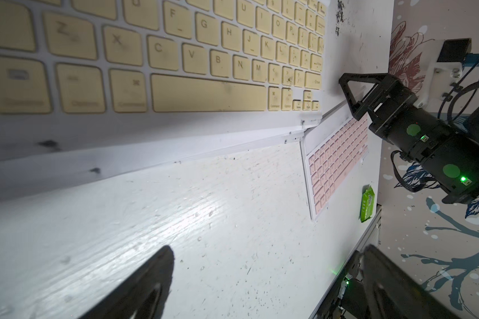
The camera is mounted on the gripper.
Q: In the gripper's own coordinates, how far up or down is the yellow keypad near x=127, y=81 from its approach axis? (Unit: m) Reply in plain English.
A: The up/down move of the end effector in its own frame that lines it up with the yellow keypad near x=127, y=81 is 0.072 metres up.
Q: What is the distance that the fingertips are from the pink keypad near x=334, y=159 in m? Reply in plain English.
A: From the fingertips, the distance to the pink keypad near x=334, y=159 comes to 0.281 metres.
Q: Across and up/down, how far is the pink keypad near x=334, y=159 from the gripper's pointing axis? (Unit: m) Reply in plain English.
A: The alignment correction needed for the pink keypad near x=334, y=159 in the tool frame is 0.124 metres right and 0.088 metres down.
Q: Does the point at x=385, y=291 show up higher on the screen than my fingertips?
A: No.
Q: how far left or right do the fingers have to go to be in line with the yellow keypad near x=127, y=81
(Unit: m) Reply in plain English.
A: Measured left/right from the fingertips, the yellow keypad near x=127, y=81 sits 0.069 metres left.
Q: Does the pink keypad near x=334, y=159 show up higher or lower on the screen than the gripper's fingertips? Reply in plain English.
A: In the photo, the pink keypad near x=334, y=159 appears higher than the gripper's fingertips.
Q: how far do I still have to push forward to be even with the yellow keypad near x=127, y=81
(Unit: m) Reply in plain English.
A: Moving straight along its axis, the tool tip reaches the level of the yellow keypad near x=127, y=81 after 0.035 metres.
